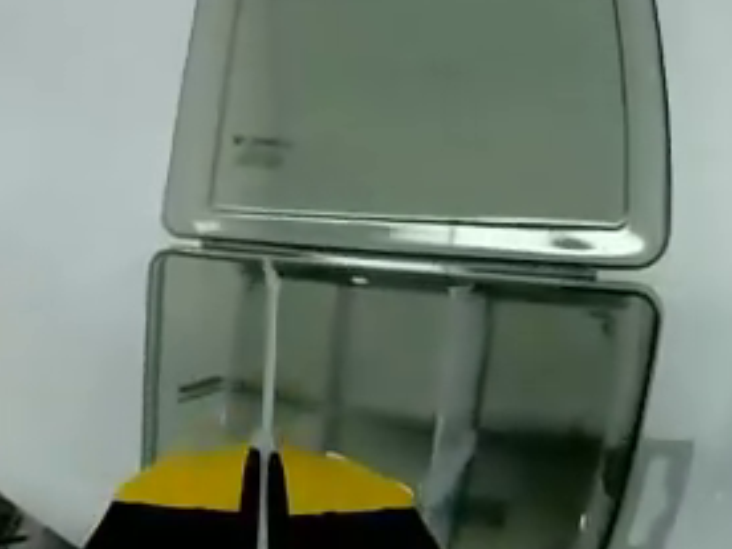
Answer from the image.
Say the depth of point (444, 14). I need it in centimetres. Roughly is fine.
About 17cm from the camera.
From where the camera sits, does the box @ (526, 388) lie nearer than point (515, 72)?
no
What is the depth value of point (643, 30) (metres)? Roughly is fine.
It's about 0.13m away.
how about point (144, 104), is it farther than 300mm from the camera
no
